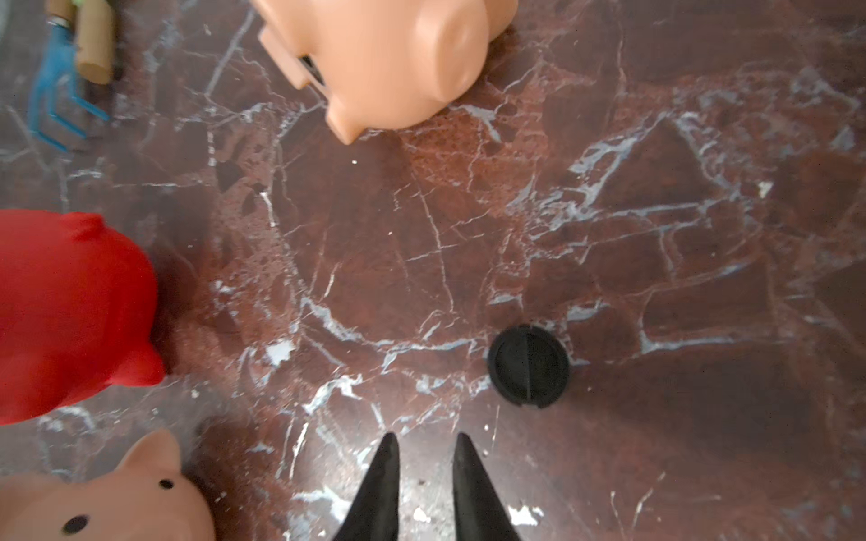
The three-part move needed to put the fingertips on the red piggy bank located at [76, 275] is 7.8 inches left, 0.4 inches up and 3.5 inches forward.
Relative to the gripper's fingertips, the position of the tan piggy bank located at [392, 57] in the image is higher.
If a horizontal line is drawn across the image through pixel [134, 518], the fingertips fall above it.
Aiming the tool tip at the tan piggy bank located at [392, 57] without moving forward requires 0.5 inches left and 4.1 inches up.
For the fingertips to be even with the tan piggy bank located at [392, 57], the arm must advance 2.7 inches.
